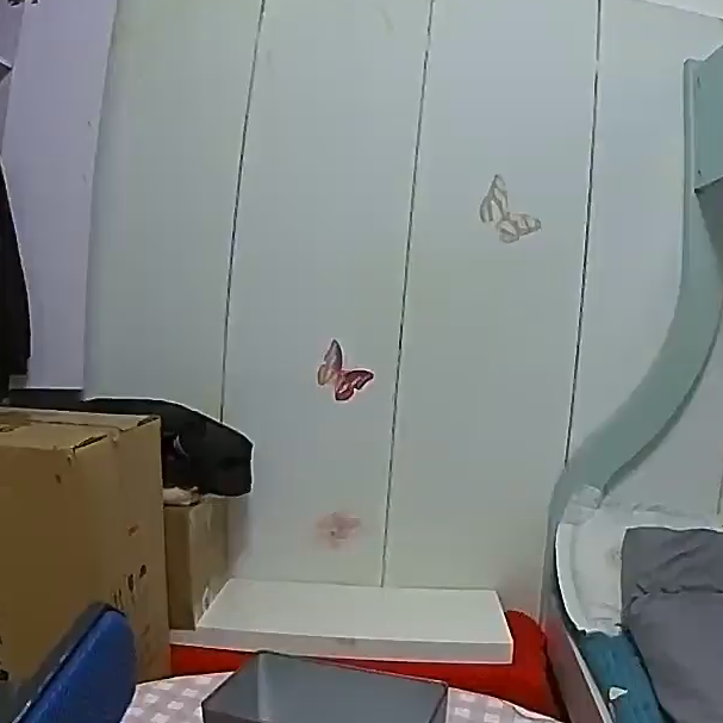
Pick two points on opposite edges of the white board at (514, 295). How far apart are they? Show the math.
Physical size ≈ 37.9 cm
Opposite edges: (407, 287), (579, 301)
Size in pixels = √((579 − 407)² + (301 − 287)²) = 173 px
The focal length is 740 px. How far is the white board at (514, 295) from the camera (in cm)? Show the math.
Distance from the camera = focal length × physical size ÷ size in pixels = 740 × 37.9 ÷ 173 = 162.1 cm
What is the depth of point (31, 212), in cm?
147.1
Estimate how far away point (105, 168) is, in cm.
154.7
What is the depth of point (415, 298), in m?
1.60
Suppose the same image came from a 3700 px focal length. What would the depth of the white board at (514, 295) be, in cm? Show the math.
Distance from the camera = focal length × physical size ÷ size in pixels = 3700 × 37.9 ÷ 173 = 810.6 cm
